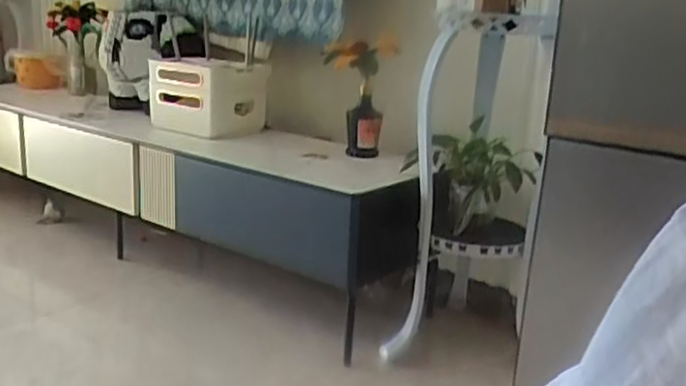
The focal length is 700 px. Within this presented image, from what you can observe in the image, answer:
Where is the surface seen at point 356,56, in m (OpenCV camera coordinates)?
(0.034, -0.358, 1.837)

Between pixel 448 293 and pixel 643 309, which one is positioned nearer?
pixel 643 309

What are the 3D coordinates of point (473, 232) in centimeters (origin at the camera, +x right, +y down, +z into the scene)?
(28.7, 8.6, 153.9)

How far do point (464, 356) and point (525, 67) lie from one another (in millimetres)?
701

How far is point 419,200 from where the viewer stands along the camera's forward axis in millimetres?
1635

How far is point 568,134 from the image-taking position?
4.210 feet

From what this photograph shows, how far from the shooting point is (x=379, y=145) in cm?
188.5

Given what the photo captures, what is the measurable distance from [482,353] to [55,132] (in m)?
1.34

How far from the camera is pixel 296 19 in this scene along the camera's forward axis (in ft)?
7.46

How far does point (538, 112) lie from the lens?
1.69m

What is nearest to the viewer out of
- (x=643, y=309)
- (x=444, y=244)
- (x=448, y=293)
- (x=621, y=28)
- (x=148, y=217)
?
(x=643, y=309)

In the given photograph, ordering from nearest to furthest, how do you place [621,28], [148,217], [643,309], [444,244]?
[643,309] < [621,28] < [444,244] < [148,217]

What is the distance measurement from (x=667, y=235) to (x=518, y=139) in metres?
1.44

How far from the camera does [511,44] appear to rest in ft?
5.30

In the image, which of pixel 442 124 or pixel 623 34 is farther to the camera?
pixel 442 124

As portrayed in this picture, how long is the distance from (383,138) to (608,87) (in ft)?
2.50

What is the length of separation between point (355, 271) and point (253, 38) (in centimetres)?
92.2

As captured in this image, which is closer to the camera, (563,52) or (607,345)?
(607,345)

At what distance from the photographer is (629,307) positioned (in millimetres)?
254

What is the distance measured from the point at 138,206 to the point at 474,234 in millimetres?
1106

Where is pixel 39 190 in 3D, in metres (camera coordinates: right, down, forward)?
(-1.126, -0.009, 2.602)

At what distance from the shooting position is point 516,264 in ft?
5.84

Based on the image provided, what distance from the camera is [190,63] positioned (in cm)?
202.7
